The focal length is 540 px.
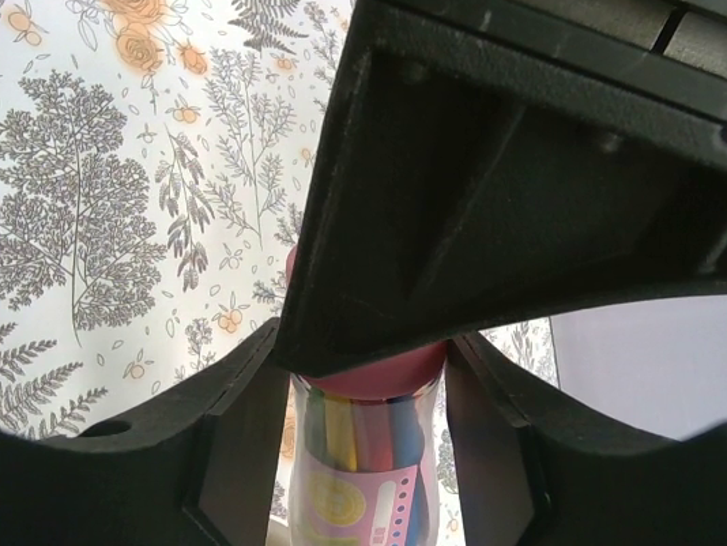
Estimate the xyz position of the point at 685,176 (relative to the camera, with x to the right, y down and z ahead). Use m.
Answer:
(0.050, -0.015, 0.081)

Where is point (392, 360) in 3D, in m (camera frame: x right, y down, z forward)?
(0.007, 0.020, 0.126)

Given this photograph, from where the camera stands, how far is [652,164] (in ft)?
0.266

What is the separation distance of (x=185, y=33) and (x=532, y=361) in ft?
1.498

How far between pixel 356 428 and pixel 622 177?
0.277 feet

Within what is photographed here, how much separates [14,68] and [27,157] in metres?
0.053

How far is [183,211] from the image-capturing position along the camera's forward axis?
1.149 ft

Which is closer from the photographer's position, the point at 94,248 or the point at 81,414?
the point at 81,414

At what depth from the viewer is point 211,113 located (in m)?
0.380

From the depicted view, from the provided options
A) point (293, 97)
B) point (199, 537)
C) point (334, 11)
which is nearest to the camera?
point (199, 537)

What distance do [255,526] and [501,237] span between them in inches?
2.83

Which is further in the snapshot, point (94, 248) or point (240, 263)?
point (240, 263)

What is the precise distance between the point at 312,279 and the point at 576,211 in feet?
0.160

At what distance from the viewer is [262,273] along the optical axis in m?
0.380

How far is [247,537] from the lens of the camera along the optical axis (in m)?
0.096

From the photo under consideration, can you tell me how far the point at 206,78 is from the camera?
384 millimetres

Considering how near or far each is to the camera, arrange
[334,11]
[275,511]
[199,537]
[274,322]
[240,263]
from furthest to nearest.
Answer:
[334,11], [240,263], [275,511], [274,322], [199,537]

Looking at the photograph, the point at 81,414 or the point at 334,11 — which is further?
the point at 334,11

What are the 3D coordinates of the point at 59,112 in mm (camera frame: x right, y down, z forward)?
(-179, -94, 312)

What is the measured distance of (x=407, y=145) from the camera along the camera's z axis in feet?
0.275

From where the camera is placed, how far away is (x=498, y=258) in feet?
0.311

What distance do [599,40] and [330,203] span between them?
46 mm

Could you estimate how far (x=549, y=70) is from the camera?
0.212ft
